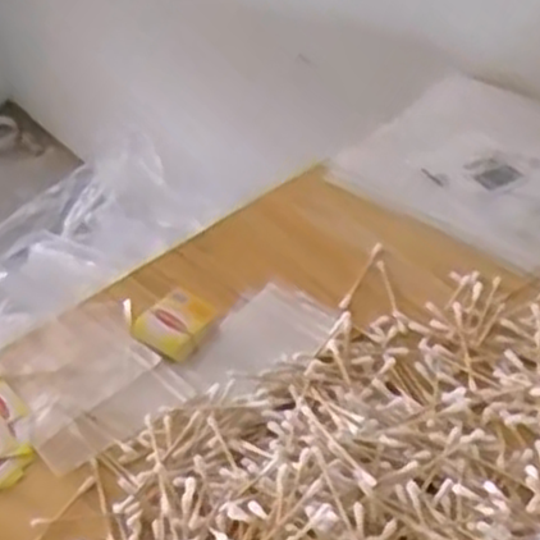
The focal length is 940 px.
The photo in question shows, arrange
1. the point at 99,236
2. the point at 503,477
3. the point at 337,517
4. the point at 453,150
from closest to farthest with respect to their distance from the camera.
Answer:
the point at 337,517, the point at 503,477, the point at 453,150, the point at 99,236

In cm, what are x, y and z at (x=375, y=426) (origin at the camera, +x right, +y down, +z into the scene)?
(5.9, 8.9, 53.4)

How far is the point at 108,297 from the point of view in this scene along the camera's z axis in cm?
67.6

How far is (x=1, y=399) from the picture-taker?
1.945 ft

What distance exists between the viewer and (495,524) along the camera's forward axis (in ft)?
1.57

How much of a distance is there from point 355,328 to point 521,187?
7.45 inches

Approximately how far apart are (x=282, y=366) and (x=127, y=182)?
0.74 meters

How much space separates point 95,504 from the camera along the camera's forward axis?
53.5cm

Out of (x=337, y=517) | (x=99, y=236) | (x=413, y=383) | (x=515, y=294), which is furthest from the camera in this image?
(x=99, y=236)

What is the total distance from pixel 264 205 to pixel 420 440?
27.0 cm

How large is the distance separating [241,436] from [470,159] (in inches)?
12.73

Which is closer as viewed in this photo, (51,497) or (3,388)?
(51,497)

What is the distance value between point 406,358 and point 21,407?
251 mm

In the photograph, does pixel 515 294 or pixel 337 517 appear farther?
pixel 515 294

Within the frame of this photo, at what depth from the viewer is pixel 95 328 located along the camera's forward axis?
639mm

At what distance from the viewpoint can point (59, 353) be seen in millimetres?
627

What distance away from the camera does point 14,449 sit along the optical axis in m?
0.57

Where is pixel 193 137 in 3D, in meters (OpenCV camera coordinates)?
(-0.132, -0.228, 1.623)

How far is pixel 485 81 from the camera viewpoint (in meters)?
0.82

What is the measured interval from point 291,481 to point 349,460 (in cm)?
3.8

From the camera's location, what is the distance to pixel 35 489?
547 millimetres

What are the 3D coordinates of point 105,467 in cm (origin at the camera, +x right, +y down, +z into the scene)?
(-9.9, 11.9, 55.4)

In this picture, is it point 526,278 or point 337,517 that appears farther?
point 526,278
